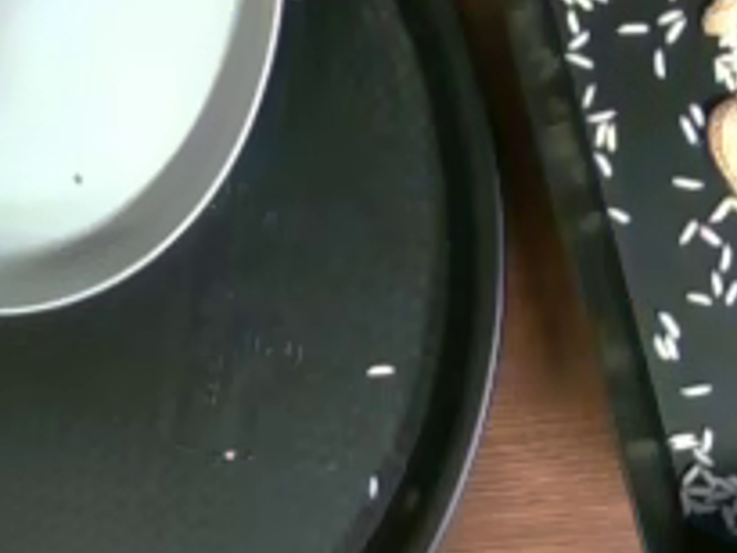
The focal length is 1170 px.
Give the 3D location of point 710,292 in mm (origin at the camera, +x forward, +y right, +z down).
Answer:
(308, 85, 3)

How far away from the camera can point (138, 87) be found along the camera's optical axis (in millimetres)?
325

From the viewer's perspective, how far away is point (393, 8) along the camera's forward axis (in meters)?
0.31

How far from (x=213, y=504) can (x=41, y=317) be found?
76 mm

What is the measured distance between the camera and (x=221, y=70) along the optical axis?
12.59 inches

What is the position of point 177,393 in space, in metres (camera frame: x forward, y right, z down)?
(0.340, -0.056, 0.034)

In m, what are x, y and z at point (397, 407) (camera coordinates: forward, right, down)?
(0.326, 0.007, 0.035)

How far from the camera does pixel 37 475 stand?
13.93 inches

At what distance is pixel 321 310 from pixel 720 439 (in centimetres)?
10.8

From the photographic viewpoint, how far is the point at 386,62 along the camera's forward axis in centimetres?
31.1

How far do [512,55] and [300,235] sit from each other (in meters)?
0.07

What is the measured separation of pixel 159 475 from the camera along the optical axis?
0.34 metres

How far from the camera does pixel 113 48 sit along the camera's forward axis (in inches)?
12.80

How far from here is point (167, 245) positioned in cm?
32.1

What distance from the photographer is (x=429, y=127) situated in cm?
31.2

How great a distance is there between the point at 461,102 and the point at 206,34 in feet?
0.25

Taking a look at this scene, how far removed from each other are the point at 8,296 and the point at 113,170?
0.05 meters
